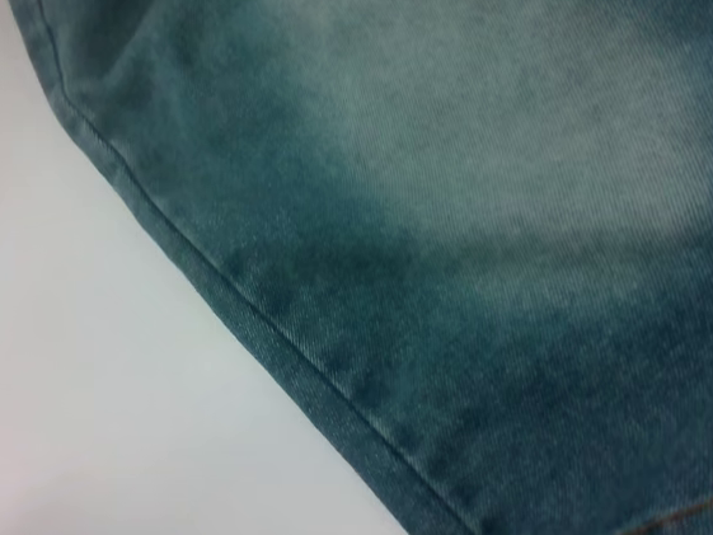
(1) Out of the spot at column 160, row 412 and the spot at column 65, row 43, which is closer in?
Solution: the spot at column 160, row 412
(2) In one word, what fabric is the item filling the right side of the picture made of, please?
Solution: Denim
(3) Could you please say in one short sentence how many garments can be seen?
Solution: There is one garment in view.
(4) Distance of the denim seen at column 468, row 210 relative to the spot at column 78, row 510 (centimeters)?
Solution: about 17.2 cm
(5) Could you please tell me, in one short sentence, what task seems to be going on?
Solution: The robot or gripper seems to be handling or inspecting a piece of clothing laid on a white surface.
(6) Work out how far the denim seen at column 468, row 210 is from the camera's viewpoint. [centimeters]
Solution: about 23.8 cm
